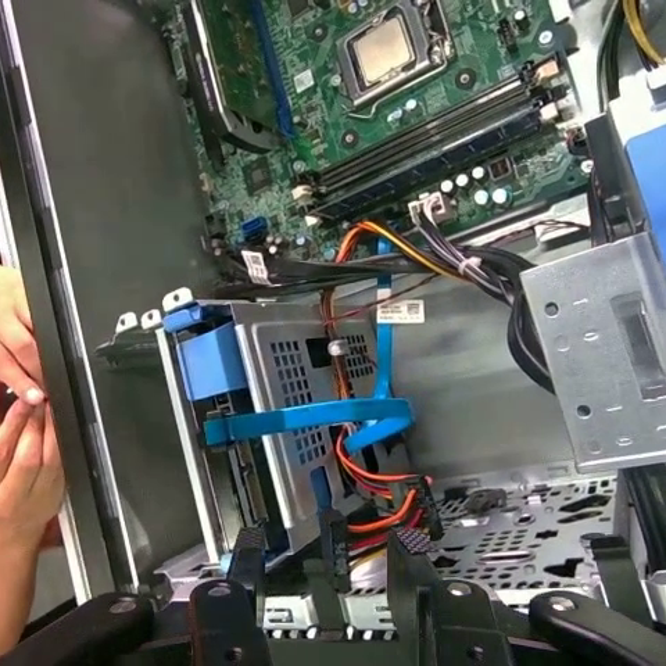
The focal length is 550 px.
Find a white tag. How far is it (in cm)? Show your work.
Position in the image: (403, 311)
Edges: (378, 312), (423, 312)
Span in the image = 423 - 378 = 45 px
Real span ≈ 2.4 cm
Distance = focal length · real span / span in the image = 550 · 2.4 / 45 = 29.3 cm
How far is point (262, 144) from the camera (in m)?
0.34
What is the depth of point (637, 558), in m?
0.18
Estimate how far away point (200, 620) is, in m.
0.10
